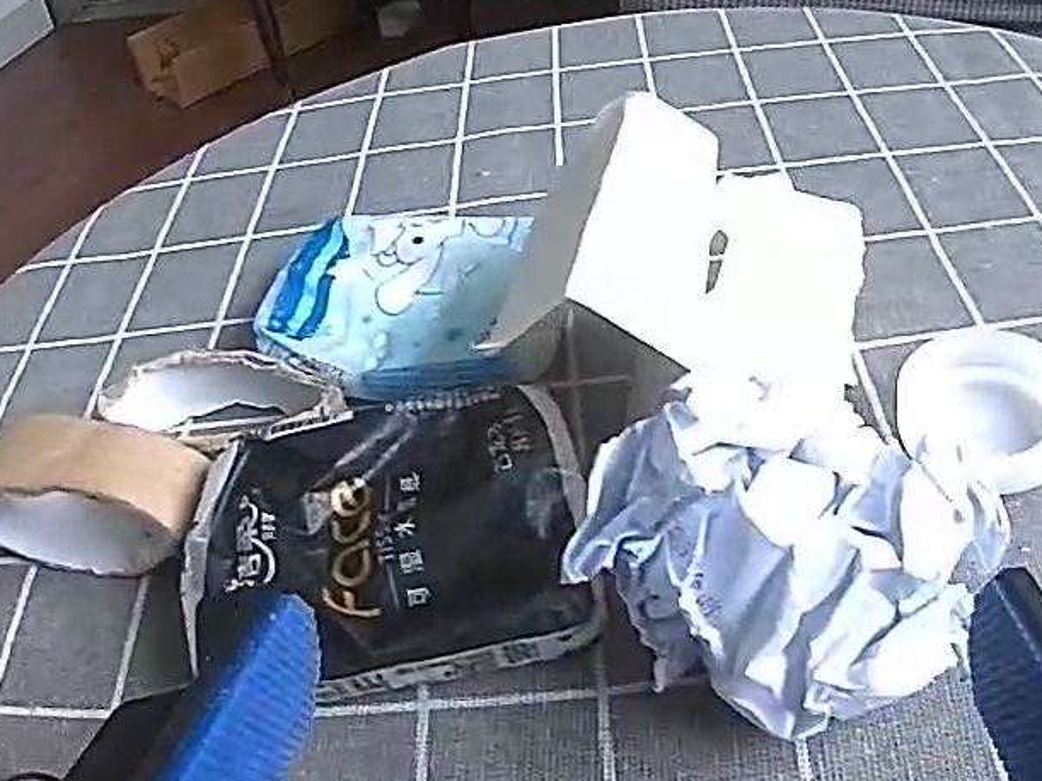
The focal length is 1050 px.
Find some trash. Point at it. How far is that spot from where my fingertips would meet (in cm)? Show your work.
Where the fingertips would meet: at (649, 594), depth: about 12.9 cm
Trash: at (780, 553), depth: about 14.6 cm
Forward = object depth - fingertip depth = 14.6 - 12.9 = 1.7 cm
Right of the fingertips: about 1.9 cm
Down from the fingertips: about -0.1 cm
Total distance = sqrt(forward^2 + right^2 + down^2) = sqrt(1.7^2 + 1.9^2 + (-0.1)^2) = 2.6 cm
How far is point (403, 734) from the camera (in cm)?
17.2
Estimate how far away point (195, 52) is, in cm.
161.0
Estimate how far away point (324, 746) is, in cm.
17.1
